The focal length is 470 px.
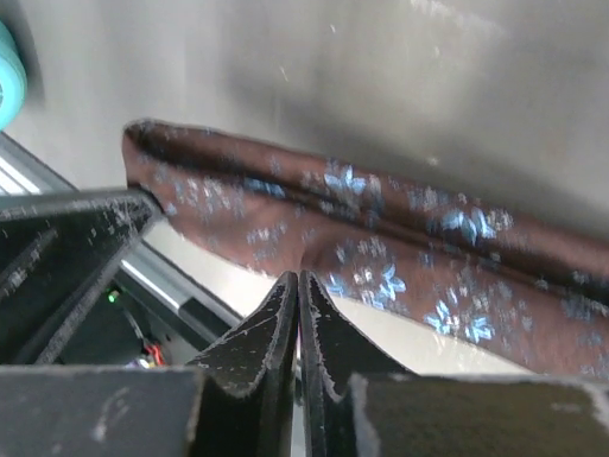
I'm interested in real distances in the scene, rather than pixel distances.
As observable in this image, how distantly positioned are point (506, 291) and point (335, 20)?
9.4cm

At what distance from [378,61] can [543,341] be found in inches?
3.64

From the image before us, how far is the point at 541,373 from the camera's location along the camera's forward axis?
0.129m

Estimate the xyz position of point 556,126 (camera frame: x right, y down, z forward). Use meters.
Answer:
(0.064, -0.026, 0.116)

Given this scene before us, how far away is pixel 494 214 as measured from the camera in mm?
128

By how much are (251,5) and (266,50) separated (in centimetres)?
1.6

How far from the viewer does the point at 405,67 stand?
5.27 inches

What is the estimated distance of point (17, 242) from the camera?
14.5 centimetres

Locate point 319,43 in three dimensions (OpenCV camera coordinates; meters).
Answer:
(0.005, -0.060, 0.148)

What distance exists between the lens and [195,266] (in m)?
0.274

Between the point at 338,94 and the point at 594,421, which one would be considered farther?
the point at 338,94

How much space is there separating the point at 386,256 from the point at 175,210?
0.078 meters

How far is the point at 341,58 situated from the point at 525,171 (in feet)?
0.213

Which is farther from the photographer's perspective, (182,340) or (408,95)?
(182,340)

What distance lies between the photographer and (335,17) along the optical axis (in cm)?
14.0

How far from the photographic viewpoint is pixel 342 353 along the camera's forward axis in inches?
3.29

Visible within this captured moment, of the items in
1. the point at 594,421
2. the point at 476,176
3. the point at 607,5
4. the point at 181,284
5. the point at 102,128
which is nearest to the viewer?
the point at 594,421

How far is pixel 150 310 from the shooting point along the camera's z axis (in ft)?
1.052

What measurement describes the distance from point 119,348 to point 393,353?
0.211 metres

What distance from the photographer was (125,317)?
330mm

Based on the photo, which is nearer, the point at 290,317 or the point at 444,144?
the point at 290,317

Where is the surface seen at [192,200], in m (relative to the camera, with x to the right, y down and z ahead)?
(-0.039, -0.010, 0.162)

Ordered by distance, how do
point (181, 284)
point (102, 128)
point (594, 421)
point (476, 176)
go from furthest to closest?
point (181, 284), point (102, 128), point (476, 176), point (594, 421)
